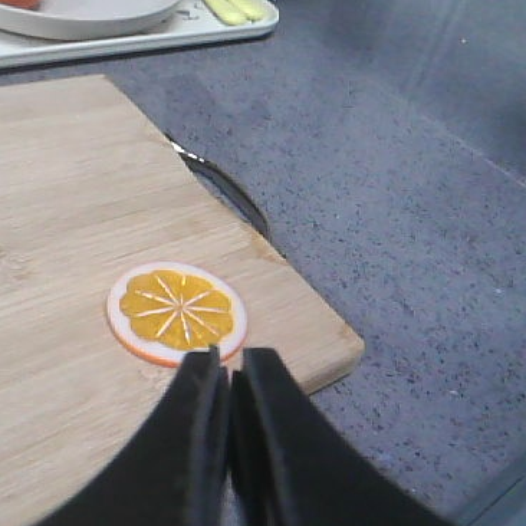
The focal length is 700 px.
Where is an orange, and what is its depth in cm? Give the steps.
Pixel: (168, 308)
Edge pixels: (108, 314), (245, 314)
Apparent size = 245 - 108 = 137 px
True size ≈ 5.8 cm
Distance from the camera = focal length × true size / apparent size = 700 × 5.8 / 137 = 29.6 cm
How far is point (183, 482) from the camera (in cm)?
7.8
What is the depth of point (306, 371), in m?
0.29
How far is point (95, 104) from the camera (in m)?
0.40
